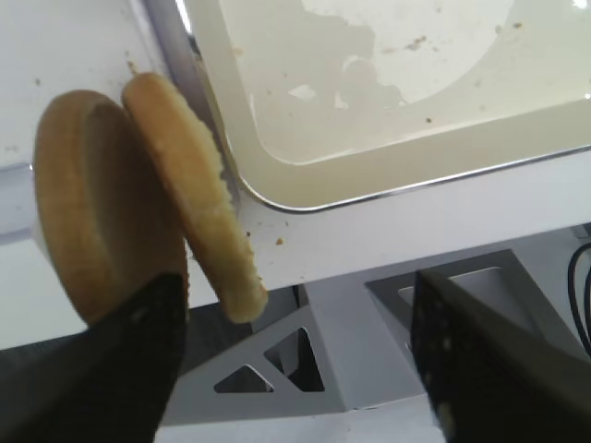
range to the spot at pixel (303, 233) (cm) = 22.3
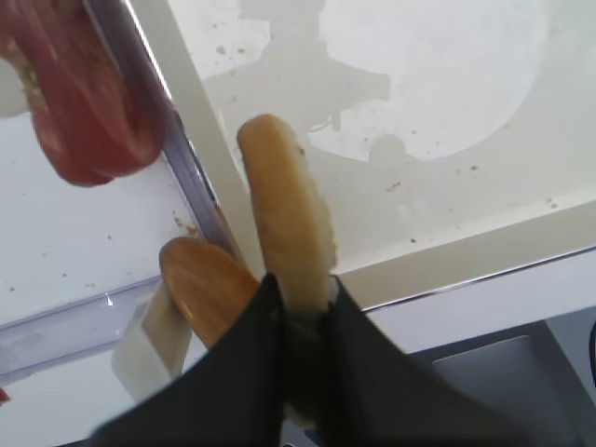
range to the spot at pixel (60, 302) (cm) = 25.4
